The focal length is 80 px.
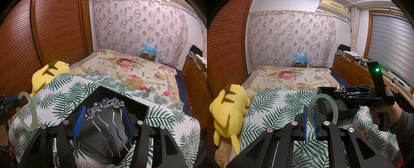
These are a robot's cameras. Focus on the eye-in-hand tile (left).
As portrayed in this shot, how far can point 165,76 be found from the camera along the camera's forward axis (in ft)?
2.432

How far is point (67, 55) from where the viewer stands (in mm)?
905

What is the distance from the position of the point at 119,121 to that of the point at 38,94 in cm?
34.4

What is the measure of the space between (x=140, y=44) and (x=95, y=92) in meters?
1.857

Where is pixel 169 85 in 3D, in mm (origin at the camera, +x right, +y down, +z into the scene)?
(701, -17, 631)

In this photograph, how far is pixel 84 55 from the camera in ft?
3.889

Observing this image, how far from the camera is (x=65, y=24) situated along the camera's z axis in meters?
0.668

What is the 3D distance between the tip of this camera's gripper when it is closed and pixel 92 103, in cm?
7.0

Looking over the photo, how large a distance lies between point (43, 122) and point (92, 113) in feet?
0.631

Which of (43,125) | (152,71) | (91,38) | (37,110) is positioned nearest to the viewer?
(43,125)

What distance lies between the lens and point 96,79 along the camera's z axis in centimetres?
71.4

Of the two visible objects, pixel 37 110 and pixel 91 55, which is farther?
pixel 91 55

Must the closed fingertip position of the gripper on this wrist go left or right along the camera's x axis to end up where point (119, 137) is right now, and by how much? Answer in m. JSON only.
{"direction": "right", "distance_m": 0.035}

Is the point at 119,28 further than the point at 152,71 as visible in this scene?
Yes

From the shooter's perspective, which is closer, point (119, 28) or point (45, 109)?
point (45, 109)

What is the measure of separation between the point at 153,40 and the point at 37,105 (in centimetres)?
204.4

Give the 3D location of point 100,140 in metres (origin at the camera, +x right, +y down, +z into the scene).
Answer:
(-0.007, 0.118, 0.149)

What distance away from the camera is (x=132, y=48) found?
64.73 inches

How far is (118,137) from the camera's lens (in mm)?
150

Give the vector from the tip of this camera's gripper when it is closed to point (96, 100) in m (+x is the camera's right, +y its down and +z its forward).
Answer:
(-0.019, -0.003, 0.072)

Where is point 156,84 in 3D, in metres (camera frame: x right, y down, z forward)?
(0.518, -0.025, 0.654)

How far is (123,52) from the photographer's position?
181.9 centimetres

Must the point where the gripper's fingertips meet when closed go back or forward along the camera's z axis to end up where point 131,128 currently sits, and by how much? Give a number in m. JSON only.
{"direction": "back", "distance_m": 0.060}

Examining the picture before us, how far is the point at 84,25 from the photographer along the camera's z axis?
3.002 ft

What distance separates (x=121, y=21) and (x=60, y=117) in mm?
2008

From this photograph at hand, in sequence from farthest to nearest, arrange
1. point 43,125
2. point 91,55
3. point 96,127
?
point 91,55
point 96,127
point 43,125

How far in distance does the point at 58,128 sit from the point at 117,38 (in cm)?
204.5
